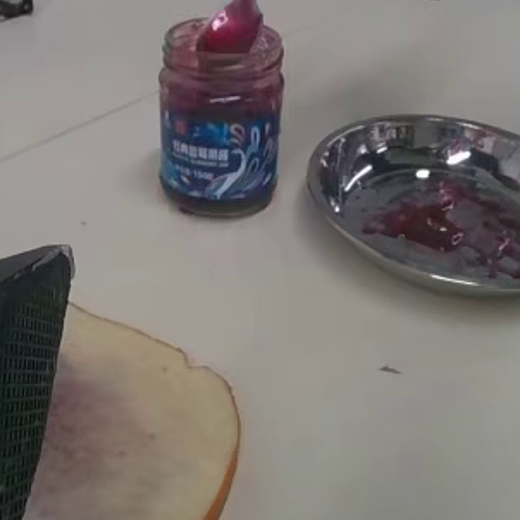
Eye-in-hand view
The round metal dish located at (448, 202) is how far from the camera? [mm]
339 mm

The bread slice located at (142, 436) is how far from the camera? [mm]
212 mm

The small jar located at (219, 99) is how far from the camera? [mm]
292 mm

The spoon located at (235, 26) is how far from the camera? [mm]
295 mm

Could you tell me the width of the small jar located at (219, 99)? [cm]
5.3 cm

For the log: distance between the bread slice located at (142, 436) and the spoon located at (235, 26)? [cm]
17.4 cm

